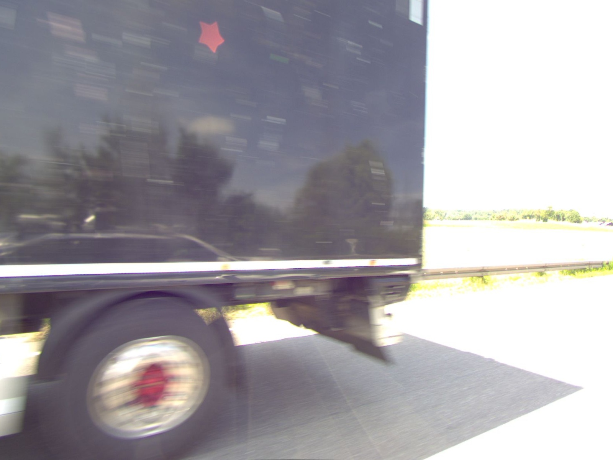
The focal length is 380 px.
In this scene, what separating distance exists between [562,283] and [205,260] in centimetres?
1264

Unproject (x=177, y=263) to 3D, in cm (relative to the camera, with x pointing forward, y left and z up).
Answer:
(231, 80, -20)

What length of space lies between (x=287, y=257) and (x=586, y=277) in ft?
48.2

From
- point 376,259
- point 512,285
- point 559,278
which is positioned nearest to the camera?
point 376,259

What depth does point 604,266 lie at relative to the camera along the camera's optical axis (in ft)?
55.5

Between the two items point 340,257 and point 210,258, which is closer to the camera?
point 210,258

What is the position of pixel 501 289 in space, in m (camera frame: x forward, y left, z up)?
(10.26, -5.22, -1.54)

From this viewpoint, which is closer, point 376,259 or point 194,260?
point 194,260

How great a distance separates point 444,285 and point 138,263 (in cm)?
320

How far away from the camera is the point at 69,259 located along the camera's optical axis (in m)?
2.02

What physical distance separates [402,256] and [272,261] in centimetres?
136

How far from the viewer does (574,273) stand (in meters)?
14.8

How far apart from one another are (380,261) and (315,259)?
0.71 meters

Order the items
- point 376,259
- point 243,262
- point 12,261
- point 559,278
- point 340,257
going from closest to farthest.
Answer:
point 12,261
point 243,262
point 340,257
point 376,259
point 559,278

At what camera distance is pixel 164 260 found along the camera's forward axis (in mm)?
2264

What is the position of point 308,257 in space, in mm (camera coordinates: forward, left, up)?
(2892, -14, -204)

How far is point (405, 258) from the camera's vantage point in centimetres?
352

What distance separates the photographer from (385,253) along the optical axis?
3.19 metres

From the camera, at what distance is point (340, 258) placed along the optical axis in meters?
3.07

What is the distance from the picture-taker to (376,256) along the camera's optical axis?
10.8 ft

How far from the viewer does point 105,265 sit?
2.05 meters

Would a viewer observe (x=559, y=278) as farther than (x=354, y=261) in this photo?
Yes

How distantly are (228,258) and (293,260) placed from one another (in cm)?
51
